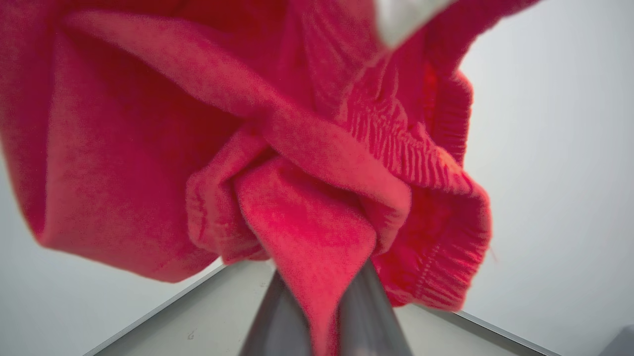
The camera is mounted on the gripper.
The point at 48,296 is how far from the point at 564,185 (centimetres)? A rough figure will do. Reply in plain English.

The estimated distance from the point at 48,296 to the point at 564,185 is 96 cm.

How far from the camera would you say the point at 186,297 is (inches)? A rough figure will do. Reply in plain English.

The camera sees the point at 186,297 at a depth of 27 in.

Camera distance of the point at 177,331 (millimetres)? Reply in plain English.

From the viewpoint of this photo, the point at 177,331 is 605 mm away.

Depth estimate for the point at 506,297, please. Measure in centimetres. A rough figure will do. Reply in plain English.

The camera sees the point at 506,297 at a depth of 56 cm.

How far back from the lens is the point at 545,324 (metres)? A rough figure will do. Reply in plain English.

From where the picture was taken, the point at 545,324 is about 0.52 m away.

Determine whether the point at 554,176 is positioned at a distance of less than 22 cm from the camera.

No.

